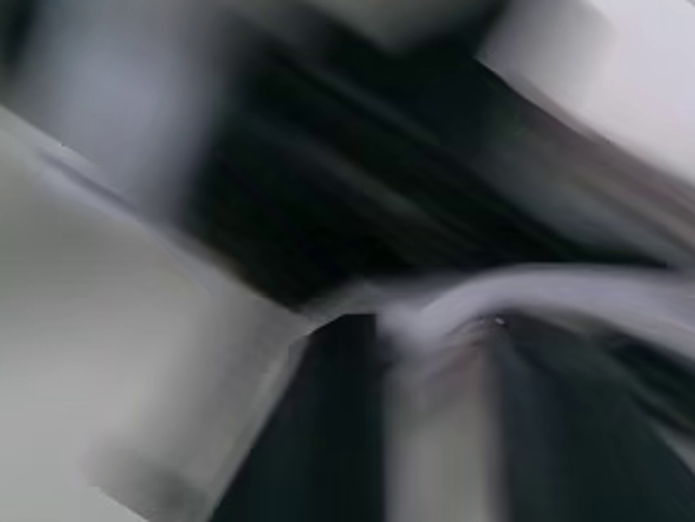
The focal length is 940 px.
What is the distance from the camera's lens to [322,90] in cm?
10.3

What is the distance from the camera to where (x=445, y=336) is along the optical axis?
94 millimetres

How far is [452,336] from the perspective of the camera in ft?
0.310

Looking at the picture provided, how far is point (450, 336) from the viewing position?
0.094 meters

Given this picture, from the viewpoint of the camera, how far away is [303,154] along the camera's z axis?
0.351ft

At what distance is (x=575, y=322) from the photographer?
0.102 metres

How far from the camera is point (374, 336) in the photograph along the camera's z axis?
8.5 centimetres
